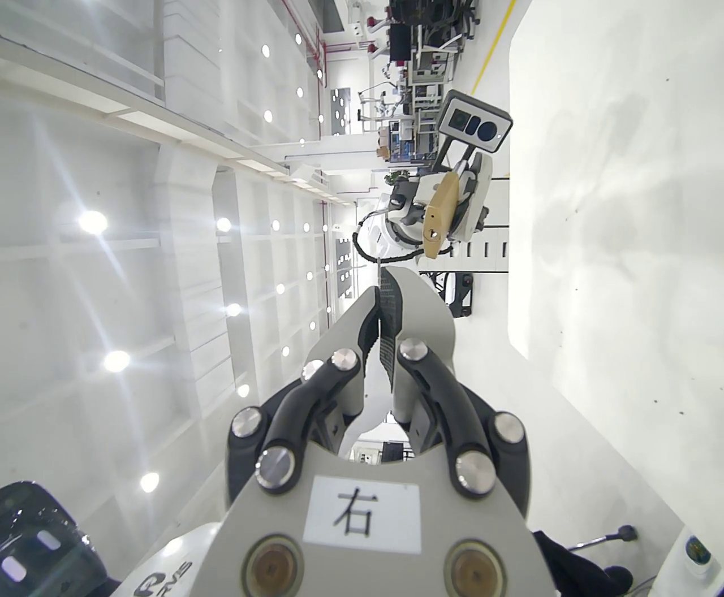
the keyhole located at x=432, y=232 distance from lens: 0.17 metres
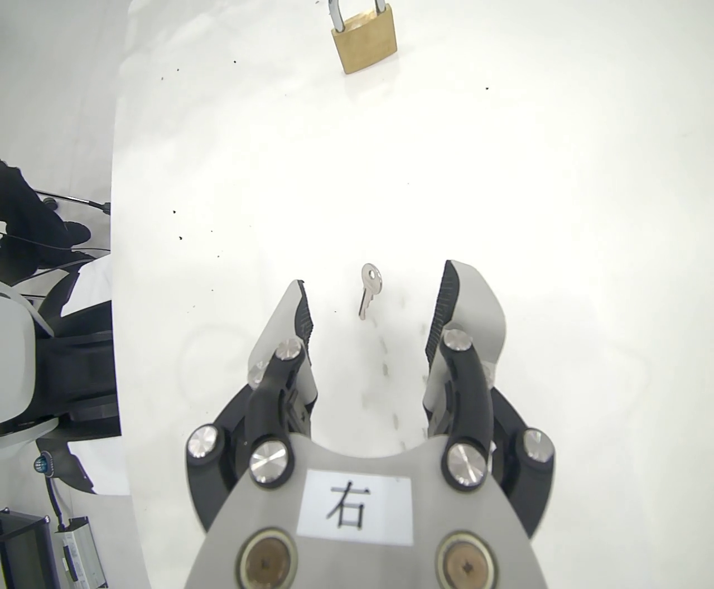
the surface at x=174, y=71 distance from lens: 0.26 metres
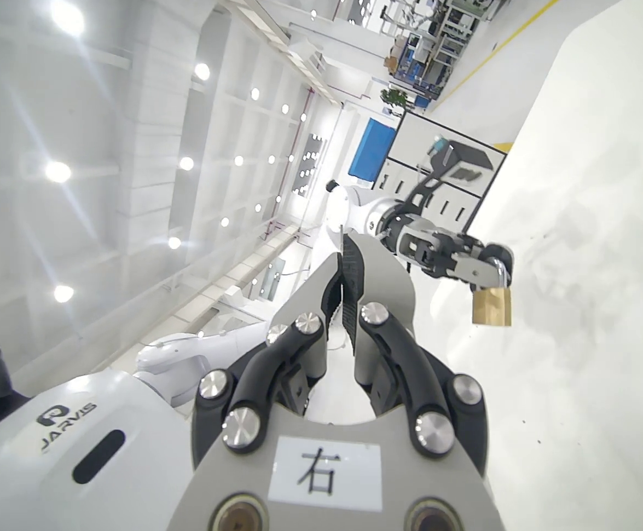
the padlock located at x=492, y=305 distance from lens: 0.23 metres
